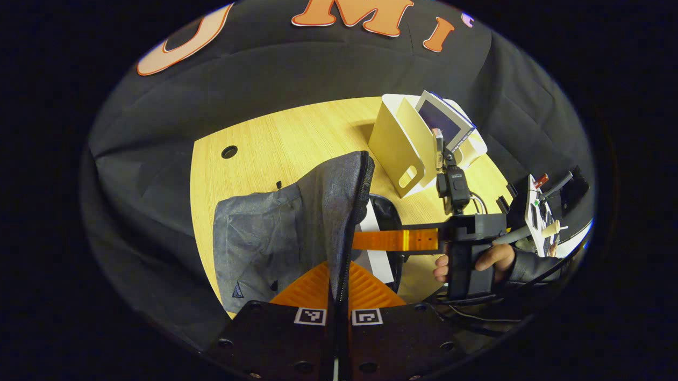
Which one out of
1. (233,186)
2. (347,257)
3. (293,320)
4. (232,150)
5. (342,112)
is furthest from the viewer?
(342,112)

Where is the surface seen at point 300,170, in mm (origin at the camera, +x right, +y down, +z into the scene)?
(-101, -62, 444)

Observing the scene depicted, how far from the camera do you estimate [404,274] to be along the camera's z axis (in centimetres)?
33.9

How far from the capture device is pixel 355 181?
0.12 meters

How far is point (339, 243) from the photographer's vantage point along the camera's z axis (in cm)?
11.2

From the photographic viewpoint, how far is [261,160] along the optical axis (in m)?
0.44

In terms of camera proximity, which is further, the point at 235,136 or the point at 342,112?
the point at 342,112

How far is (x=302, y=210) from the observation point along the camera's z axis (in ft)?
1.10

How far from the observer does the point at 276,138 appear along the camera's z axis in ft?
1.62

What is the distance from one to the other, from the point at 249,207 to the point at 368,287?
1.071 feet

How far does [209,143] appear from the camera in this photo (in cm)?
45.6

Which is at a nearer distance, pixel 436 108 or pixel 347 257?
pixel 347 257

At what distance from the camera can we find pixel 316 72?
45.3 centimetres

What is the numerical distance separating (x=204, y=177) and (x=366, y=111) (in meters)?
0.65

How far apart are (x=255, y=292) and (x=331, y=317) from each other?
289 millimetres

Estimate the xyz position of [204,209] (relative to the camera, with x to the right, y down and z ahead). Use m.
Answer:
(-0.350, 0.056, 0.346)

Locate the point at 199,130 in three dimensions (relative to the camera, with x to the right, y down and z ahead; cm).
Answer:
(-49.2, -24.7, 42.5)

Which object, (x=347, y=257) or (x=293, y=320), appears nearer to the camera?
(x=293, y=320)

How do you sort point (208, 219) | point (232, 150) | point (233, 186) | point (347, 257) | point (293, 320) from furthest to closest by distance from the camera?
point (232, 150)
point (233, 186)
point (208, 219)
point (347, 257)
point (293, 320)

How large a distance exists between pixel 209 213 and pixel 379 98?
874mm

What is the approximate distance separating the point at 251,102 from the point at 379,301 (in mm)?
642

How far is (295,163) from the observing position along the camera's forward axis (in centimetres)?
45.3

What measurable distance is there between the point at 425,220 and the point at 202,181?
2.106 ft
